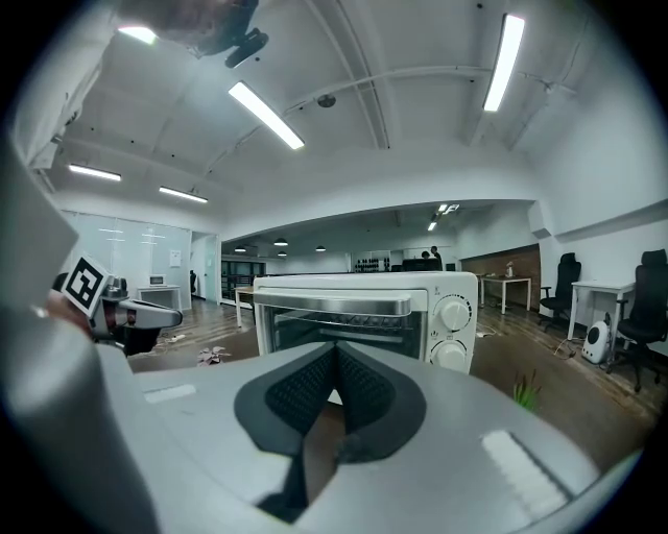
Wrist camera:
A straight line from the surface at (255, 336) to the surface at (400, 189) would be 8.6 feet long.
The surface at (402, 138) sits 6.9 feet from the camera.
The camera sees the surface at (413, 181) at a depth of 7.0 feet.
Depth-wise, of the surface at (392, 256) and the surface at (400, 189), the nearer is the surface at (400, 189).
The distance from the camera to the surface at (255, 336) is 2.0 feet.
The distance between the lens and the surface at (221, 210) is 14.1 feet.
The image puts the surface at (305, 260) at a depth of 14.1 feet.
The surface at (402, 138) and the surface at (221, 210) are 17.3 feet apart.
